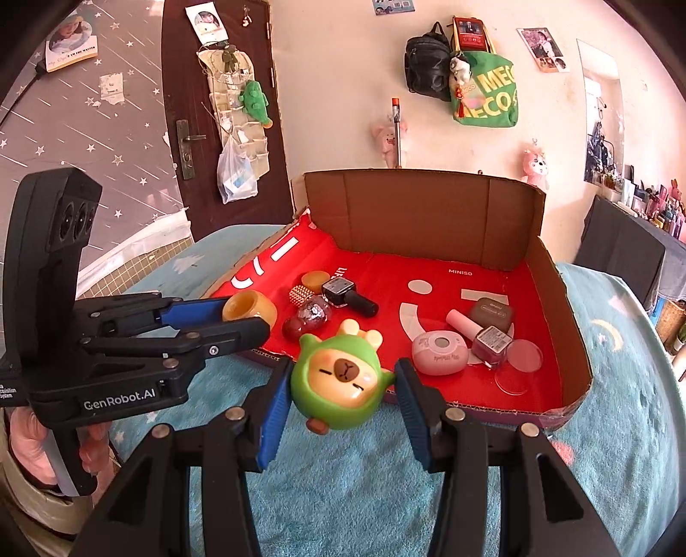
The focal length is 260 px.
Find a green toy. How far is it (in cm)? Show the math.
Pixel: (339, 381)
Edges: (291, 392), (380, 363)
Size in pixels = √((380 - 291)² + (392 - 363)²) = 94 px
Actual size ≈ 3.8 cm
Depth = focal length · actual size / size in pixels = 260 · 3.8 / 94 = 10.5 cm
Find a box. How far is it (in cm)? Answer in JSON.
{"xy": [461, 232], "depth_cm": 33.9}
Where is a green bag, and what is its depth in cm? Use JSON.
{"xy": [489, 95], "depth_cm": 73.8}
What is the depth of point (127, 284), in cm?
63.5
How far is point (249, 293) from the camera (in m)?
0.163
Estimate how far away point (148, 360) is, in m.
0.083
